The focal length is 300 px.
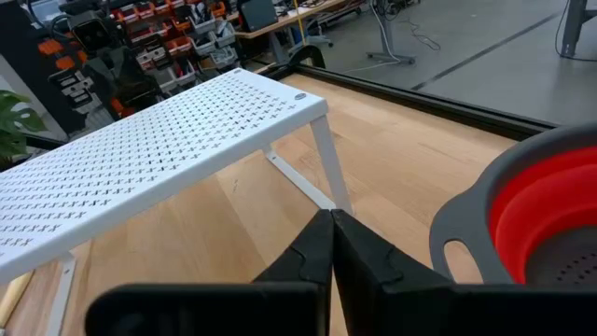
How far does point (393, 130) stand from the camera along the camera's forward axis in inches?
16.63

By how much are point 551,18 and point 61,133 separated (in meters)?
5.06

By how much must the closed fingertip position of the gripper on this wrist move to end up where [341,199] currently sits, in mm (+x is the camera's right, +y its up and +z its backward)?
(29, -10, -172)

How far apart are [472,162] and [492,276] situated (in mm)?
216

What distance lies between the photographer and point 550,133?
213 millimetres

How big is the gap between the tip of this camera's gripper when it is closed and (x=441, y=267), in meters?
0.07

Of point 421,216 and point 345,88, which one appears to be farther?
point 345,88

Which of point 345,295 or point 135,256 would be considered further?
point 135,256

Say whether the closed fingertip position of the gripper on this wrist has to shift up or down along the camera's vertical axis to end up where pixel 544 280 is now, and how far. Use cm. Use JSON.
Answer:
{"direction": "down", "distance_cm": 5.7}

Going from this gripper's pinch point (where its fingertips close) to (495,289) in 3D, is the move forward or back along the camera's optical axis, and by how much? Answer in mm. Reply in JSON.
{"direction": "back", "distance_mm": 75}

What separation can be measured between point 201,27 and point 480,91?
1957 mm

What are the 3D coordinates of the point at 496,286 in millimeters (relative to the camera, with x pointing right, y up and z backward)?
(23, -13, -34)

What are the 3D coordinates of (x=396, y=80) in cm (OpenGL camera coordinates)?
(84.5, 76.9, -261.1)

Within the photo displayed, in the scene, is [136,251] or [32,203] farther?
[136,251]

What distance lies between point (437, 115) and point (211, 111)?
0.31 metres

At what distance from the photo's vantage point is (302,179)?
387mm

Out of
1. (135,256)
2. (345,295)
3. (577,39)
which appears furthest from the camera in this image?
(577,39)

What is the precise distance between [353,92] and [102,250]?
477 millimetres

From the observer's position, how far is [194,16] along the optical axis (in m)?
1.99

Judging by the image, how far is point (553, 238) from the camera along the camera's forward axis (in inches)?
8.67

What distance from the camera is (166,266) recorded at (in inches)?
13.05

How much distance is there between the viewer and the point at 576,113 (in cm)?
158.7

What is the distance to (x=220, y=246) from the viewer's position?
1.090 feet

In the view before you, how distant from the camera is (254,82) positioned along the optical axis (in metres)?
0.32

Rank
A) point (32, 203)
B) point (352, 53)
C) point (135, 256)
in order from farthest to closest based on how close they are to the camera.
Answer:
1. point (352, 53)
2. point (135, 256)
3. point (32, 203)

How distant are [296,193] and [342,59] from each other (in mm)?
3478

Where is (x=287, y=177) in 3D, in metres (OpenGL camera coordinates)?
(-0.016, -0.012, -0.405)
